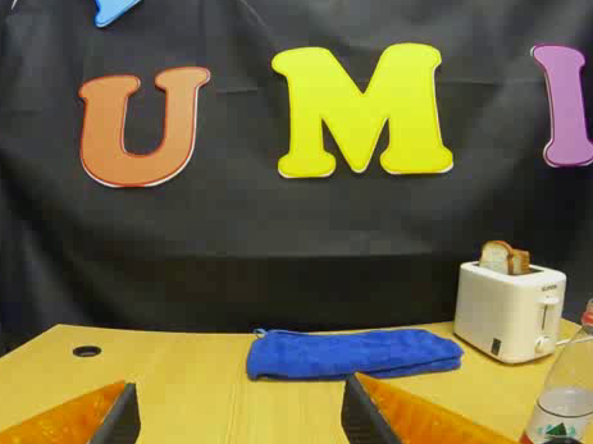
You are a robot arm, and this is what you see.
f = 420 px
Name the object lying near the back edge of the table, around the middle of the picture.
a folded blue towel
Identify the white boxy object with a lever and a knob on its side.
It is a toaster with slices of bread in it.
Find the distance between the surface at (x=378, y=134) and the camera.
around 75.9 cm
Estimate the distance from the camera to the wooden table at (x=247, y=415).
around 46.2 cm
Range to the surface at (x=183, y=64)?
around 80.8 cm
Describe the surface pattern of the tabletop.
light wood grain
